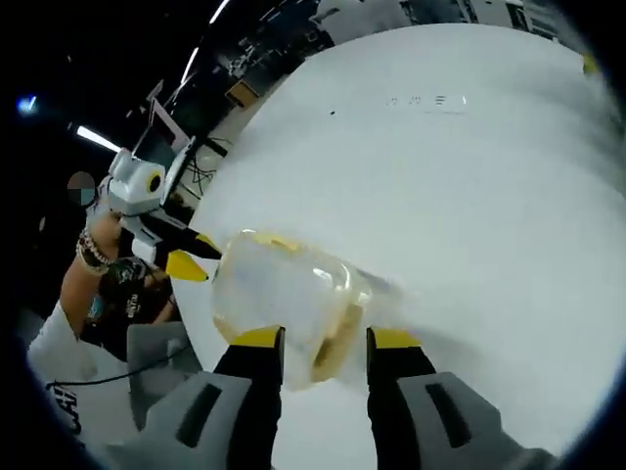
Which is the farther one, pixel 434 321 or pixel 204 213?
pixel 204 213

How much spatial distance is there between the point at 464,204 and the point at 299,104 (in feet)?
1.634

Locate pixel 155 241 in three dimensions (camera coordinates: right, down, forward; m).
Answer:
(-0.187, 0.003, 0.178)

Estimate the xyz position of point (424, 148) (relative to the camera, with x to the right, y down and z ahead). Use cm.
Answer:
(12.5, -10.9, 21.1)

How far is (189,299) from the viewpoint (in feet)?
1.446

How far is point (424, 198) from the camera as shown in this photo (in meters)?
0.192

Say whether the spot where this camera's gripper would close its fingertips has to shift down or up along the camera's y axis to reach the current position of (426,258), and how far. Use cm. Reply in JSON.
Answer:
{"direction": "up", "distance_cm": 3.7}

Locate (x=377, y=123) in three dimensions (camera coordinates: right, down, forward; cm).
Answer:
(8.6, -17.5, 27.4)

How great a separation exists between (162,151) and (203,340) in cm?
592.5

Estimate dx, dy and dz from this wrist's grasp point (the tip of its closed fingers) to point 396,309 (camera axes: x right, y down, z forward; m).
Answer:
(0.057, 0.009, 0.042)

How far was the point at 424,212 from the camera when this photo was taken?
186 mm

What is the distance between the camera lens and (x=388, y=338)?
9.8 cm

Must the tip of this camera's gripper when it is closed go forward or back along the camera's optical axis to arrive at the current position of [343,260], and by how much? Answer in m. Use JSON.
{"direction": "forward", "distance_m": 0.095}

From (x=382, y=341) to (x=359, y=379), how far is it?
0.103 m

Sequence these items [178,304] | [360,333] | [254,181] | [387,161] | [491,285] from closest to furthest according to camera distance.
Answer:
1. [491,285]
2. [360,333]
3. [387,161]
4. [254,181]
5. [178,304]

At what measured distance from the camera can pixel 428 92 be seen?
0.773ft

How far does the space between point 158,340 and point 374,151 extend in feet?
1.988

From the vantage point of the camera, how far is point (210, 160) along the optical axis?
135.99 inches

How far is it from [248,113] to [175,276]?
190.01 inches

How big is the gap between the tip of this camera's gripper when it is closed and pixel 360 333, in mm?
69

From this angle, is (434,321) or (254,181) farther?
(254,181)

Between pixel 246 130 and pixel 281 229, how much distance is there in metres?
0.571

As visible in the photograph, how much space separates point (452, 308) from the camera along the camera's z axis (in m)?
0.141

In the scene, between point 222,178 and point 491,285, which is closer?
point 491,285

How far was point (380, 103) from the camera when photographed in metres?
0.289

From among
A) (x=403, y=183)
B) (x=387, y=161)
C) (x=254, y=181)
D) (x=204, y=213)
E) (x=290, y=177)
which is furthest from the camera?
(x=204, y=213)

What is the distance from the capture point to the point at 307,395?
18.1 centimetres
